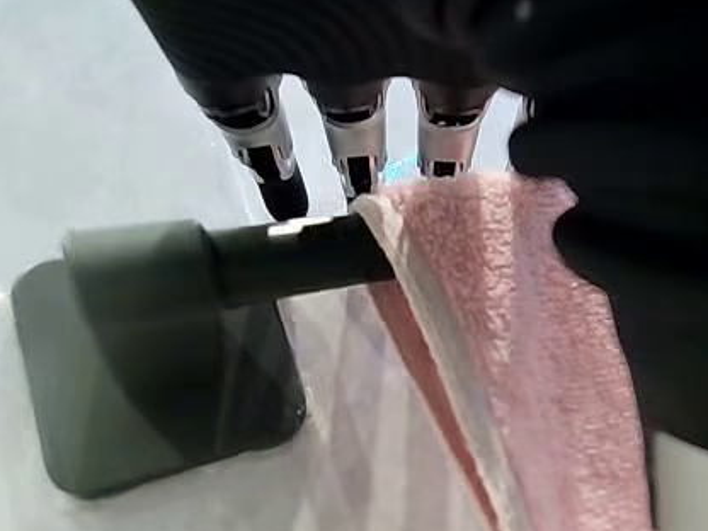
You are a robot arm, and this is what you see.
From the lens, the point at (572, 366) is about 13.5cm away.
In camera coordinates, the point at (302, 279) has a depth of 12.2cm.
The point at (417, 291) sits 12.2cm from the camera.
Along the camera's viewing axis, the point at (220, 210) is 18.8cm out.
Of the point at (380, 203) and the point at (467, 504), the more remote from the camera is the point at (467, 504).
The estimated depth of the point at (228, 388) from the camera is 15.5cm.
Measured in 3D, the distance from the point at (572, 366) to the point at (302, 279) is 7.5cm.
